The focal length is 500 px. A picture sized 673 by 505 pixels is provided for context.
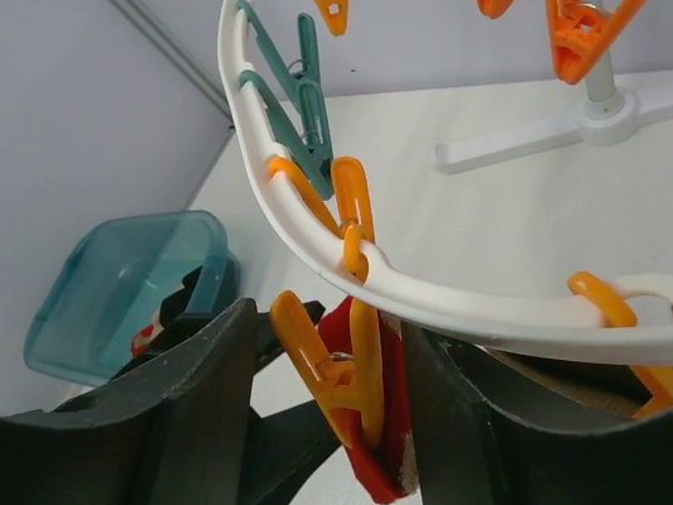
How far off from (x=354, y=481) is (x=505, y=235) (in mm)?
279

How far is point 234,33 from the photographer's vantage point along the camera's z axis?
9.00 inches

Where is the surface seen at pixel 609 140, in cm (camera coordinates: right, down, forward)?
(27.1, -11.1, 48.1)

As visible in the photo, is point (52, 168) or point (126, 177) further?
point (126, 177)

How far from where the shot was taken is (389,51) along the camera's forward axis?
663 millimetres

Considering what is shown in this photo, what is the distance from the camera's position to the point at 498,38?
1.851 ft

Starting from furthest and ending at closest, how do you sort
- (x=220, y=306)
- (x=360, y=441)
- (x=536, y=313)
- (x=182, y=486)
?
(x=220, y=306), (x=360, y=441), (x=536, y=313), (x=182, y=486)

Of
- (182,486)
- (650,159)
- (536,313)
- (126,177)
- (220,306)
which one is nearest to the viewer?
(182,486)

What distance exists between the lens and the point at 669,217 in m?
0.421

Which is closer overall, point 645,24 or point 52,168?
point 645,24

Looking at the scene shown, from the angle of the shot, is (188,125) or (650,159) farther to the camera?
(188,125)

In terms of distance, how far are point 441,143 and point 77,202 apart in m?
0.602

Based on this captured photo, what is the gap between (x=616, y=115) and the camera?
0.468 meters

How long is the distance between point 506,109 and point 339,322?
494mm

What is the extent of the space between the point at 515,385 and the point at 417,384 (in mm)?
35

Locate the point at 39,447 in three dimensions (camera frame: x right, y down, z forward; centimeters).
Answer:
(-3.0, 2.0, 5.1)

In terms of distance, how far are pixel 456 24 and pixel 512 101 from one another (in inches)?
4.43

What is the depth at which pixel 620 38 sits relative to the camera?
495 millimetres

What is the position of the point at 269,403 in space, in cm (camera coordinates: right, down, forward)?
(-7.4, 16.8, 55.5)

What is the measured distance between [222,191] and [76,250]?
0.263 metres

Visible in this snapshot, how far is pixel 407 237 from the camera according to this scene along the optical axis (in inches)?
22.31

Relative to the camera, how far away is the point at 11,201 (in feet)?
2.462

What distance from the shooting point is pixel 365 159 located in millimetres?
673
